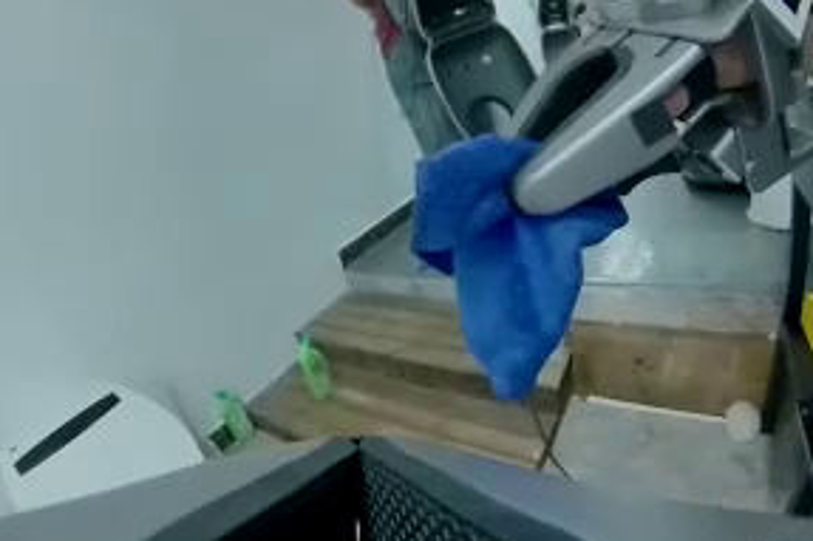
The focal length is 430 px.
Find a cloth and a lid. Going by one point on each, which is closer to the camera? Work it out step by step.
Cloth: pixel (499, 253), depth ≈ 20.2 cm
Lid: pixel (97, 437), depth ≈ 86.4 cm
Compare the depths: 20.2 < 86.4
Closer: cloth
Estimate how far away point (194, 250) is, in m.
1.409
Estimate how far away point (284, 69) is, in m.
1.723
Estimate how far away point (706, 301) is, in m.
1.000
